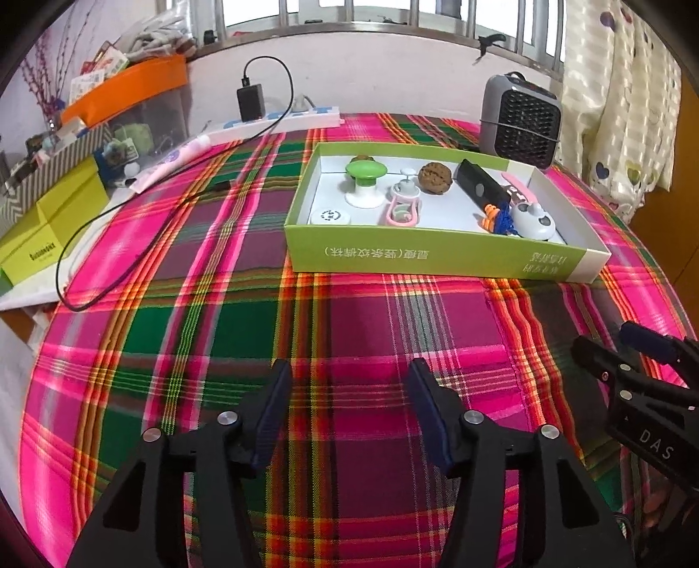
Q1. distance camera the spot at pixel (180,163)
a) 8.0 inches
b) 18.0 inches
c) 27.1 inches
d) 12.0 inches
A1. d

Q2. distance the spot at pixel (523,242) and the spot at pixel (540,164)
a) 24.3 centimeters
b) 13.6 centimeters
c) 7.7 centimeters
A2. a

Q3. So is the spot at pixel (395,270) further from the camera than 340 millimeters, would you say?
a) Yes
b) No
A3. b

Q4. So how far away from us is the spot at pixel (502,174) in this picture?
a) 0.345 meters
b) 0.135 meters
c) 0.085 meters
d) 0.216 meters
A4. d

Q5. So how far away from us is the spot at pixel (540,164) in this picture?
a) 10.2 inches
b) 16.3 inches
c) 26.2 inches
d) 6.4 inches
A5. a

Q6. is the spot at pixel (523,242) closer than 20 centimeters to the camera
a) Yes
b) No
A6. a

